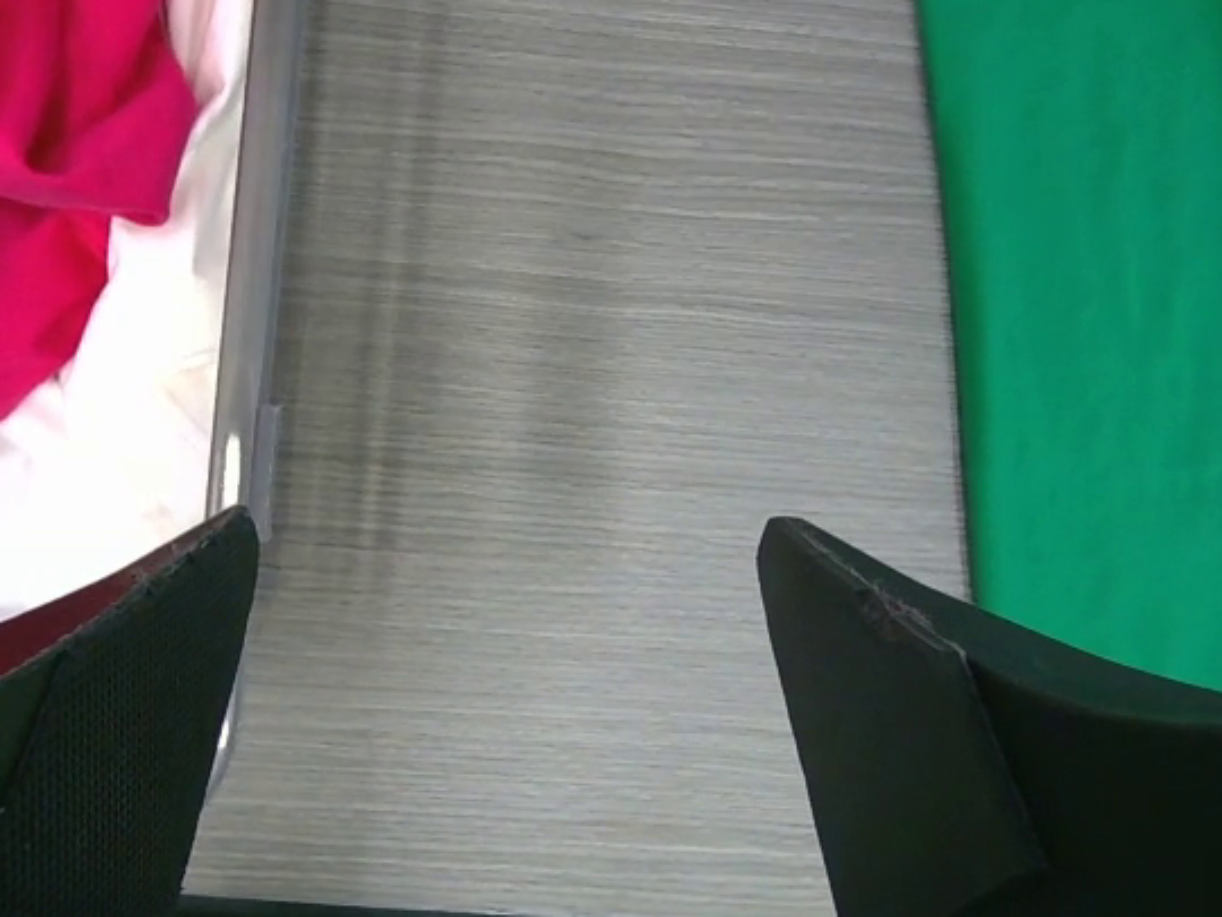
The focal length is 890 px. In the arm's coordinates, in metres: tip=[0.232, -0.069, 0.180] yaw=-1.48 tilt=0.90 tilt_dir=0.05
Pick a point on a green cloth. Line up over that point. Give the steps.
Green cloth: pixel (1089, 3)
Where the gripper would land: (494, 487)
Offset right in the image: about 0.216 m
Offset up in the image: about 0.175 m
Image right, in the arm's axes = (cos(yaw), sin(yaw)) = (cos(-1.48), sin(-1.48)) = (0.091, -0.996)
Image up, in the arm's axes = (-sin(yaw), cos(yaw)) = (0.996, 0.091)
Move = offset right * image right + offset up * image up = 0.216 * (0.091, -0.996) + 0.175 * (0.996, 0.091) = (0.194, -0.199) m
New position = tip + move = (0.232, -0.069) + (0.194, -0.199) = (0.426, -0.268) m
Length of the move = sqrt(0.194^2 + (-0.199)^2) = 0.278 m
Lined up already (within 0.02 m)? 0.278 >= 0.02, so no
